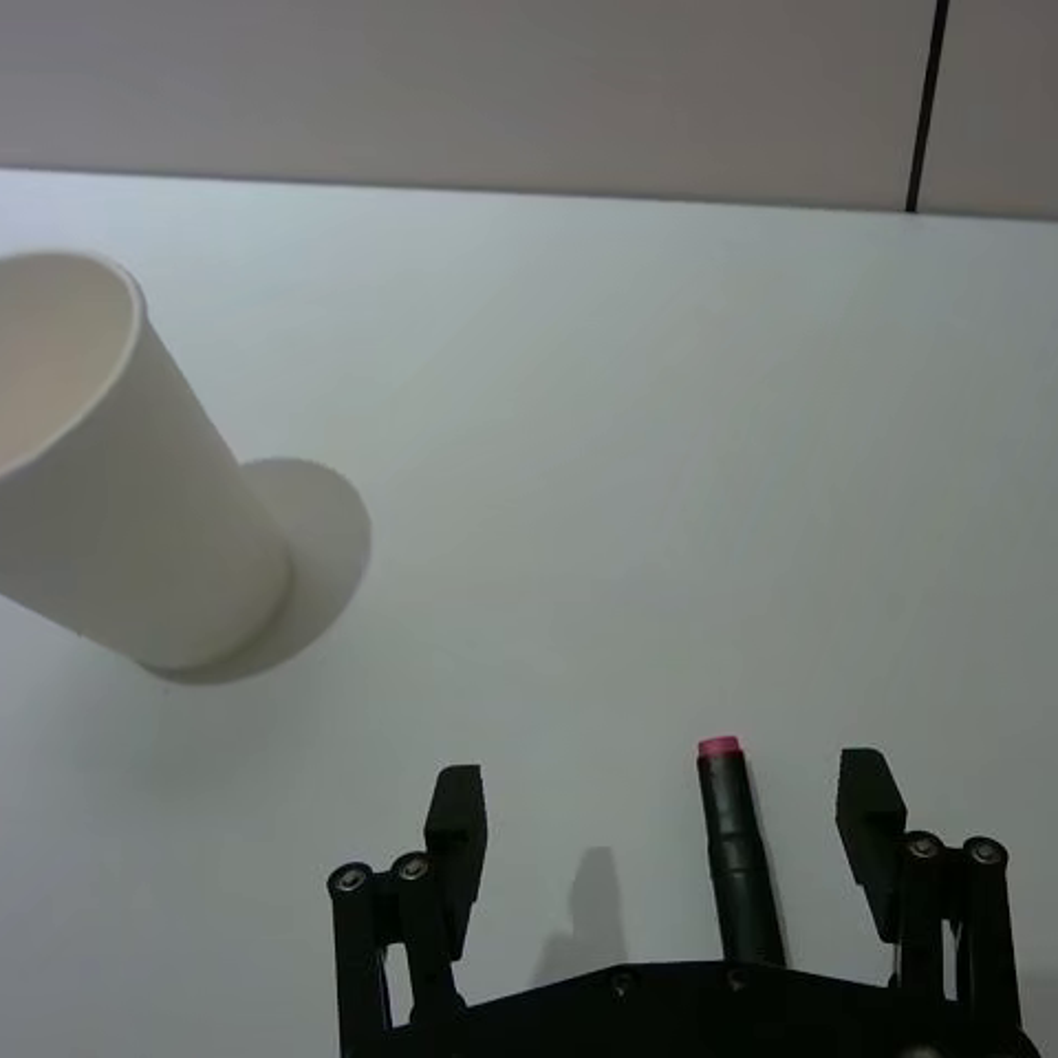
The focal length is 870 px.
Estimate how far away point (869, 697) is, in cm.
27.7
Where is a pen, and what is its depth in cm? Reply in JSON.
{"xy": [735, 847], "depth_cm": 23.6}
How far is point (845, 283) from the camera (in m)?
0.377
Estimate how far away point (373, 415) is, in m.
0.361
